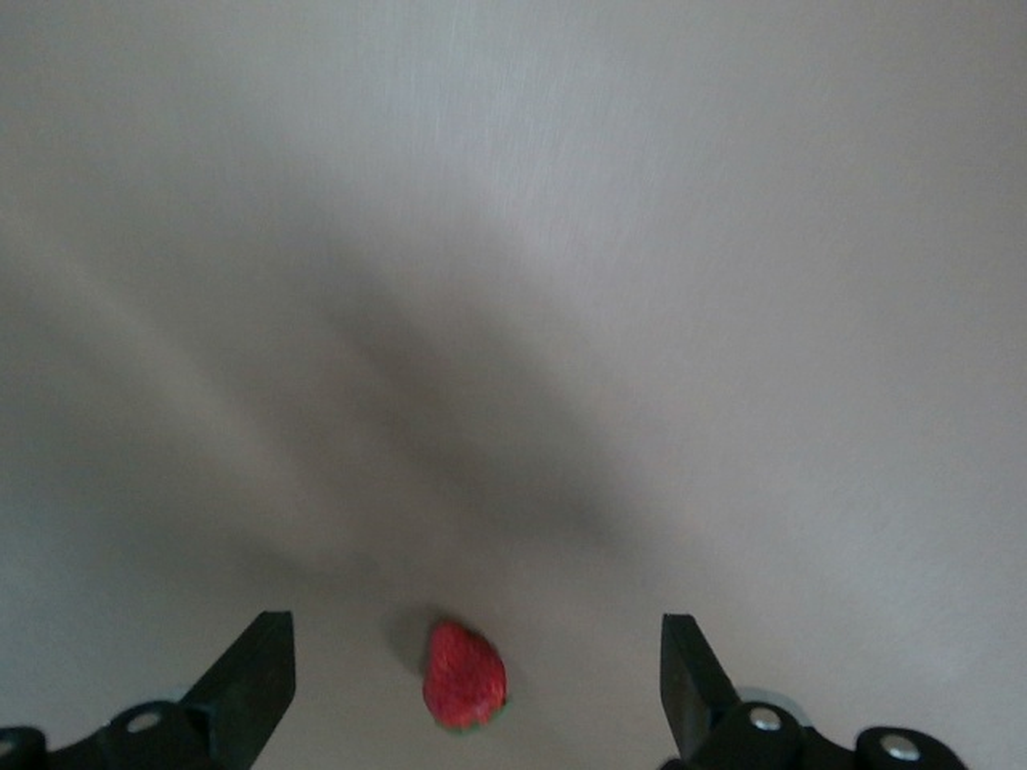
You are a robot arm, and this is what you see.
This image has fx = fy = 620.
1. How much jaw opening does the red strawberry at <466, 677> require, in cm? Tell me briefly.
To fit around the red strawberry at <466, 677>, the fingers should spread 3.0 cm.
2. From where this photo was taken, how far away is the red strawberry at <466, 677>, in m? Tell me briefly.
The red strawberry at <466, 677> appears at a camera distance of 0.227 m.
